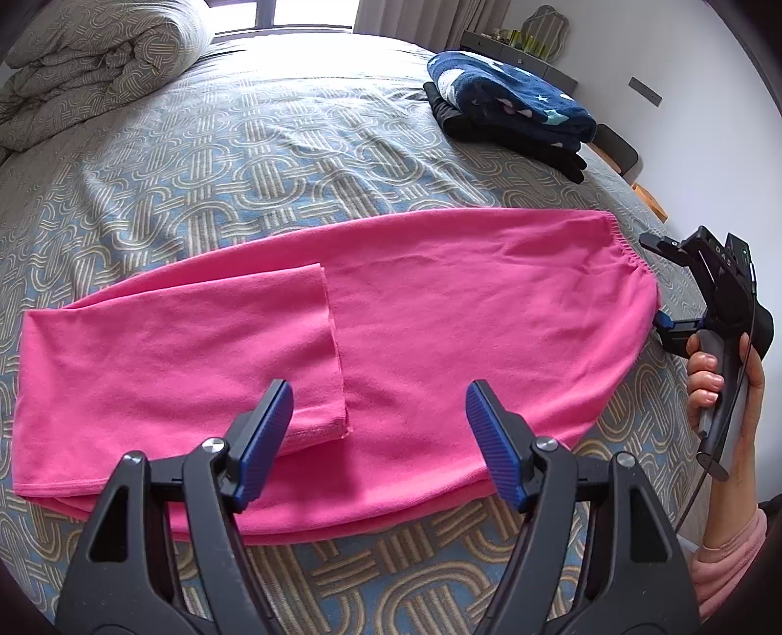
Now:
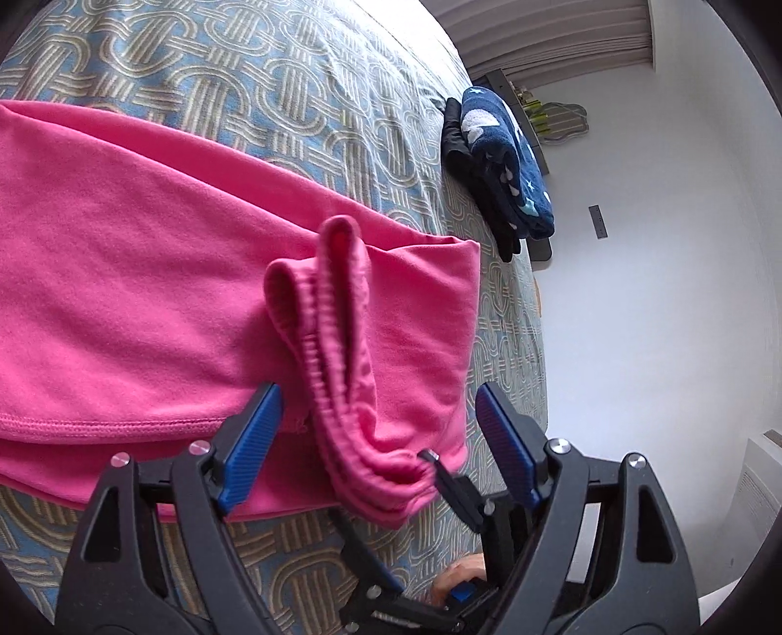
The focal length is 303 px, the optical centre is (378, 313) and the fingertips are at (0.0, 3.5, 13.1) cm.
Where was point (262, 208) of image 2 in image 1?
[263, 272]
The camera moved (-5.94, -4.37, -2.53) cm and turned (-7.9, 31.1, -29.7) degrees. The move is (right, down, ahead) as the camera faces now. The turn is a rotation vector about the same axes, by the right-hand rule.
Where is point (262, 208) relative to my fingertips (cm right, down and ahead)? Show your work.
Match in image 1: (263, 272)
Lens distortion: small
Without the rotation = (263, 272) rotated by (7.9, -31.1, 29.7) degrees = (68, 62)
Disparity in x = 68 - 262 = -194 px
Pixels from centre = 68 - 378 = -310 px
Depth = (focal length · move right - pixels from centre · move ahead) / disparity = (303 · (-5.94) - (-310) · (-2.53)) / (-194) = (-1799.82 - 784.3) / (-194) = -2584.12 / (-194) = 13.3 cm
Right of the camera ≈ -5.7 cm
Down from the camera ≈ -5.1 cm
Offset = (right, down, depth) - fingertips = (-5.7, -5.1, 13.3) - (0.0, 3.5, 13.1) = (-5.7, -8.6, 0.2) cm
Is that point where the fingertips would close? no
